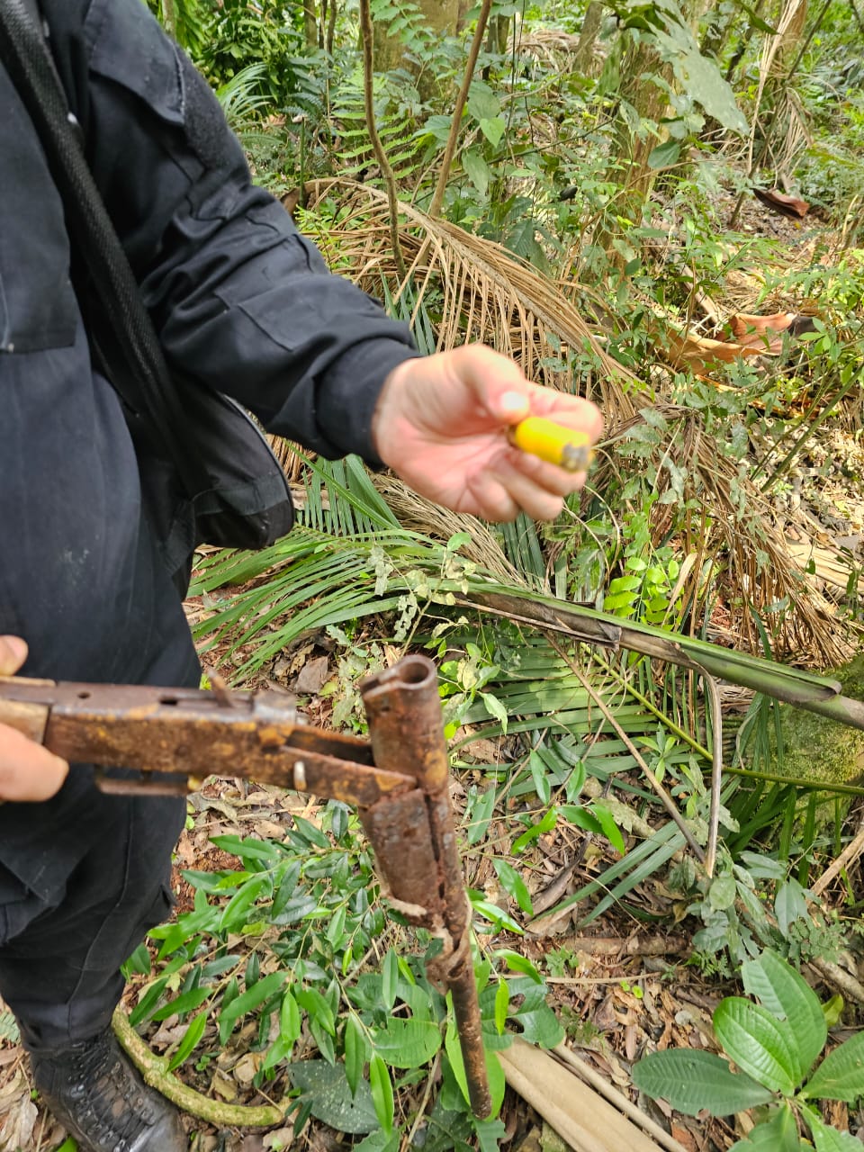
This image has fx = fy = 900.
Q: The yellow shotgun shell is it farther from camera than the broad green leaf at pixel (697, 1083)?
Options: Yes | No
A: No
Q: Tell me how far into the scene the rusty metal pipe barrel sits, measured from the camera.
Options: 109.1 cm | 60.3 cm
A: 60.3 cm
Q: What depth would a depth sensor at the camera report for the point at (863, 886)?
Options: 132.9 cm | 563.7 cm | 64.6 cm | 273.8 cm
A: 132.9 cm
Q: Along the viewing direction, how far away is the point at (232, 502)?
Options: 46.0 cm | 147.2 cm | 82.3 cm | 263.3 cm
A: 82.3 cm
Q: What is the depth value of the point at (130, 144)?
Options: 69.2 cm | 33.0 cm | 303.2 cm | 144.8 cm
A: 69.2 cm
Q: Depth to the point at (175, 736), please.
Options: 53.3 cm | 12.1 cm | 25.4 cm | 112.0 cm
A: 53.3 cm
